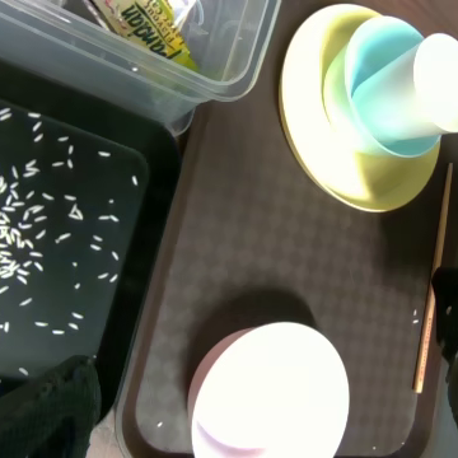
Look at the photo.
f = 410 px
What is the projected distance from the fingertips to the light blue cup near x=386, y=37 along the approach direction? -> 32.2 cm.
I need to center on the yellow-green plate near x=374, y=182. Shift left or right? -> Right.
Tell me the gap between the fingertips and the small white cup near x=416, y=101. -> 26.3 cm.
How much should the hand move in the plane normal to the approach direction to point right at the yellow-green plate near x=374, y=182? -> Right by 9.5 cm, then down by 5.7 cm.
